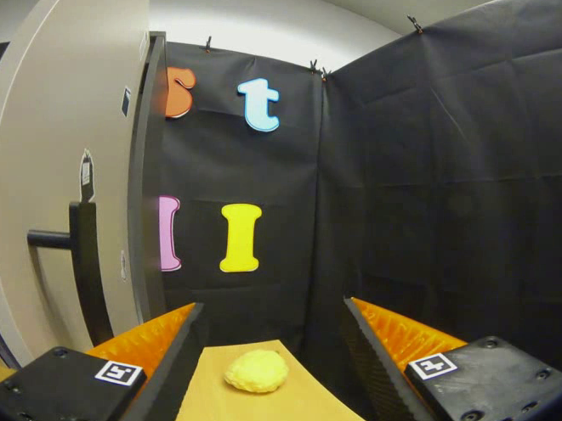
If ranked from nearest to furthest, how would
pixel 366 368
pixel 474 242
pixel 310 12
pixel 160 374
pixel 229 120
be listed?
pixel 160 374, pixel 366 368, pixel 474 242, pixel 229 120, pixel 310 12

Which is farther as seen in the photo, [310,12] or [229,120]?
[310,12]

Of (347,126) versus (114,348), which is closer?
(114,348)

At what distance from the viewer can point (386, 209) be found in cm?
72.9

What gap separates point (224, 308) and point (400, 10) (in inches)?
80.01

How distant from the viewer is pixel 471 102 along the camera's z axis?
0.491m

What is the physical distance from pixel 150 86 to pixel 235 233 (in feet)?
2.076

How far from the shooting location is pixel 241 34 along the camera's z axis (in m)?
0.903

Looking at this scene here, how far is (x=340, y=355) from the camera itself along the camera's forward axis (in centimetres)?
81.6

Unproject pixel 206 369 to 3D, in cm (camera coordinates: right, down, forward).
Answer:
(-20.5, 52.9, 64.0)

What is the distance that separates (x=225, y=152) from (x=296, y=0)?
1.118 metres

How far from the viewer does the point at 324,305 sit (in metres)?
0.912

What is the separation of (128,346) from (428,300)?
2.262ft

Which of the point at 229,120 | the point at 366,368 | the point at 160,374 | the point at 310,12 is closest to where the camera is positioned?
the point at 160,374

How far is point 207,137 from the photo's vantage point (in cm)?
82.1

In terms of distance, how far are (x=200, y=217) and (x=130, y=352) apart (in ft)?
2.541

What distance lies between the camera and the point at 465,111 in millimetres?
509

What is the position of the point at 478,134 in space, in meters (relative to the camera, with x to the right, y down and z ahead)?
(0.463, -0.183, 0.489)

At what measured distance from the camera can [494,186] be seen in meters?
0.465

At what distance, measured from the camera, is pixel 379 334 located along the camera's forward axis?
0.108 metres

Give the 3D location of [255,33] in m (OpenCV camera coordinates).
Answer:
(-0.103, -0.854, 0.930)

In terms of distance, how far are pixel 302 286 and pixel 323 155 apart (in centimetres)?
55.4

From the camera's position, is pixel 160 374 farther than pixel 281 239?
No
